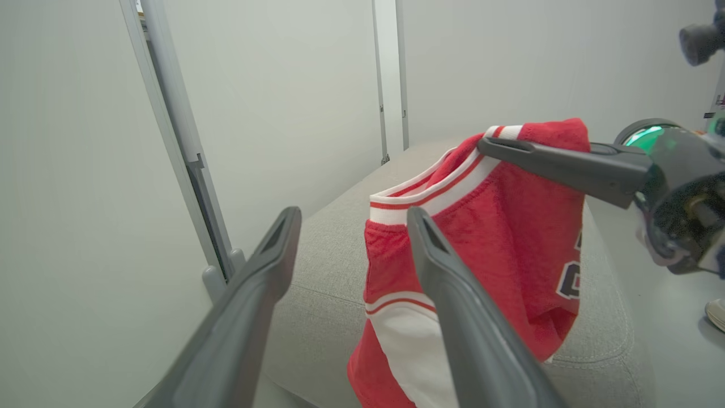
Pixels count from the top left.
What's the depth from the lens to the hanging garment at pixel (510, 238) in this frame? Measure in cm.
17.8 centimetres.

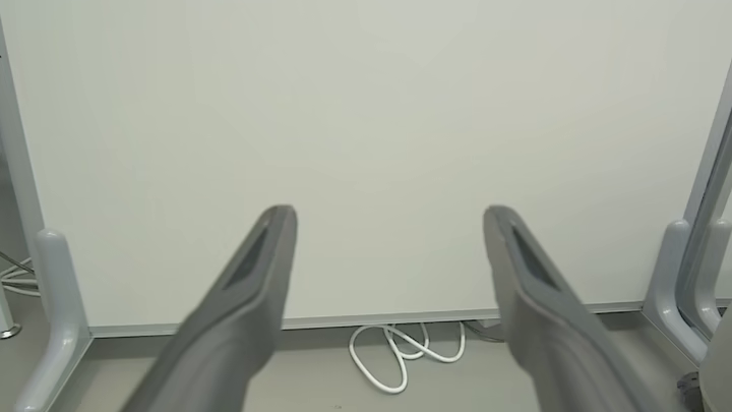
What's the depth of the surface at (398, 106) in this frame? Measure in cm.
66.5 centimetres.

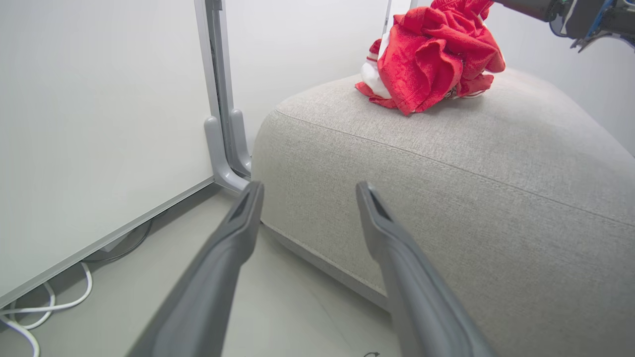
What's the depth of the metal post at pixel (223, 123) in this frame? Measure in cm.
64.5 centimetres.

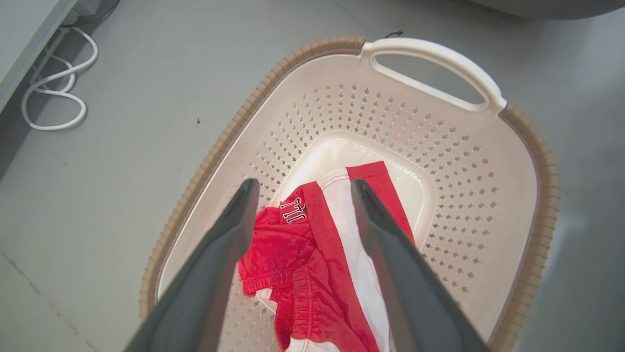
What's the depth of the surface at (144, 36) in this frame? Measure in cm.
42.6 centimetres.

